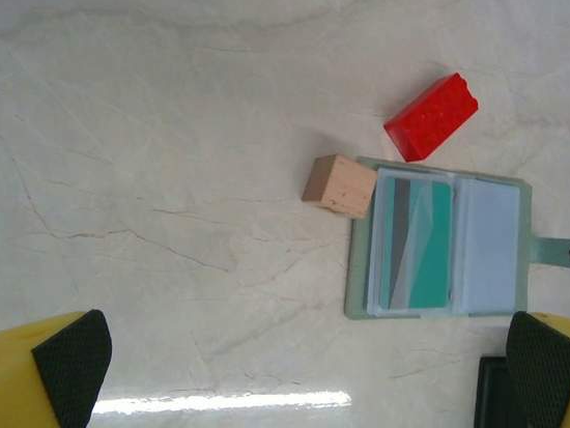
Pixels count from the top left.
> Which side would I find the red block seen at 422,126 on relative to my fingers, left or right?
right
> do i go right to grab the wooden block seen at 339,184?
yes
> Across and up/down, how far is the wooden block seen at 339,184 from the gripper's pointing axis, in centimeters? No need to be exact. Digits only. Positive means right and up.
2, -3
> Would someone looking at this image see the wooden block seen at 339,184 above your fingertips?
yes
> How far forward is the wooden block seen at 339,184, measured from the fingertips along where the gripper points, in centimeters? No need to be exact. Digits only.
14
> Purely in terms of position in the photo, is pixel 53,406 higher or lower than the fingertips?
lower
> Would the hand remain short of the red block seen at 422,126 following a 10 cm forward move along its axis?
yes
